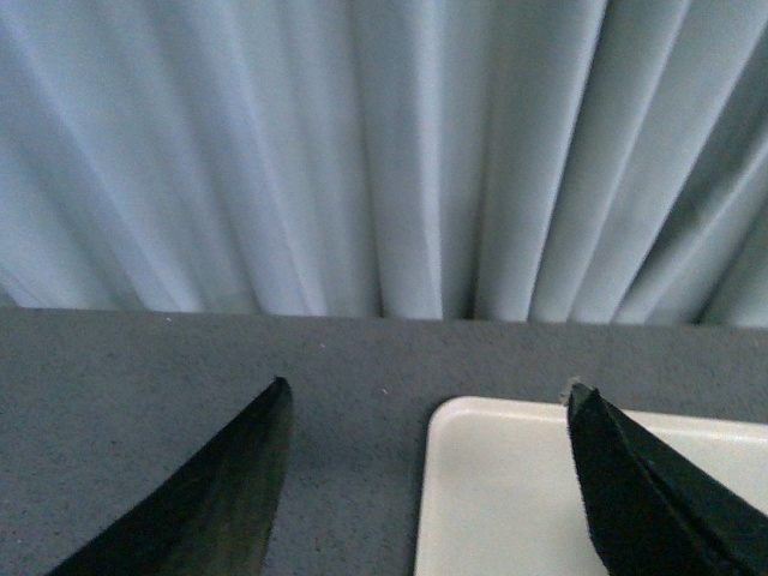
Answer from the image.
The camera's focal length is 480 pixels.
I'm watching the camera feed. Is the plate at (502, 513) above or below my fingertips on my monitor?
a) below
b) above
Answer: a
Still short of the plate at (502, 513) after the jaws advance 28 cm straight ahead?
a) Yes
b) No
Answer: b
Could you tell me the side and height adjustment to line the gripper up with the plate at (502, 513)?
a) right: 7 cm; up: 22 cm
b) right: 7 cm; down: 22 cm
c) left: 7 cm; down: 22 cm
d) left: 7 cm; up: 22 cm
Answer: b
